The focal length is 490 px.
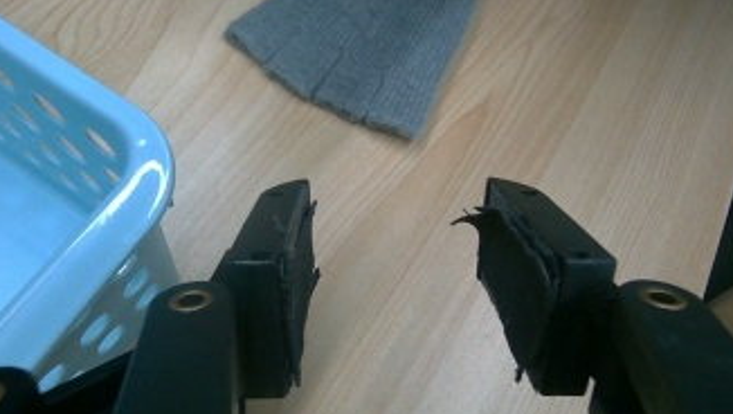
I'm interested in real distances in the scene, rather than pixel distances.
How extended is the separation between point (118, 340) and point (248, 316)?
82mm

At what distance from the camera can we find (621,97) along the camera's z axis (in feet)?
0.806

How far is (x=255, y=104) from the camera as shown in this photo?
0.674 feet

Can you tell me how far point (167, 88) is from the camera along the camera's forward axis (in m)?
0.201

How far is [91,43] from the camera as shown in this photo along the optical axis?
0.670 ft

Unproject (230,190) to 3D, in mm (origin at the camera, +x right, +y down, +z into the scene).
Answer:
(-52, -6, 186)

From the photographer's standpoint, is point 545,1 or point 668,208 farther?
point 545,1

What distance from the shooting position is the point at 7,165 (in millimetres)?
172

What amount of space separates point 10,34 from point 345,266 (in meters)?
0.118

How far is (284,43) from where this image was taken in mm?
217

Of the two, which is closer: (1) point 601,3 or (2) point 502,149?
(2) point 502,149

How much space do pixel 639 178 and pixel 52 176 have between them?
237 mm

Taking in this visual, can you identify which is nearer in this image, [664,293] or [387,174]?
[664,293]

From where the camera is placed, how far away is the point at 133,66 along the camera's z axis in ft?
0.667

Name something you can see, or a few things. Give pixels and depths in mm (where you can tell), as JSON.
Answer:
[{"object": "flat glove", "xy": [360, 28], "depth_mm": 229}, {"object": "basket", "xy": [129, 163]}]

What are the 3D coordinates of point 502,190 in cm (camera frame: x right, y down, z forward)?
(2.9, -0.3, 10.3)

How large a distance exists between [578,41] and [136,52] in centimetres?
21.5

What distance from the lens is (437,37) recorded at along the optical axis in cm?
23.1
